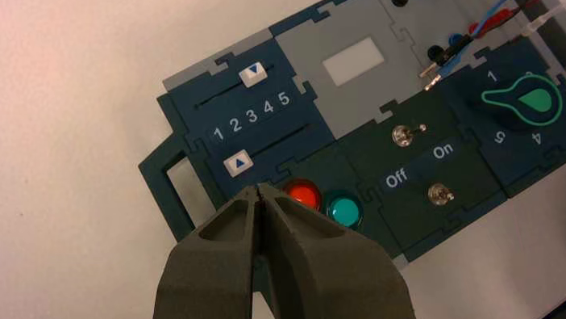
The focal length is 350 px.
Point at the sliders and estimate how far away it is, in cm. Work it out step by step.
Location: (239, 162)
Endpoints: (227, 170), (249, 156)
Size in the image = √((249 − 227)² + (170 − 156)²) = 26 px
True size ≈ 2.0 cm
Distance from the camera = focal length × true size ÷ size in the image = 350 × 2.0 ÷ 26 = 26.9 cm
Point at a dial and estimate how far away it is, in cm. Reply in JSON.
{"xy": [535, 101], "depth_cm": 27.2}
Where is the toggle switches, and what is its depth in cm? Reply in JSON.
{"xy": [440, 195], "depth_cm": 27.8}
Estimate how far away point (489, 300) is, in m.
0.35
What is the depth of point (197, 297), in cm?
7.0
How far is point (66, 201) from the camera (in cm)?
32.7
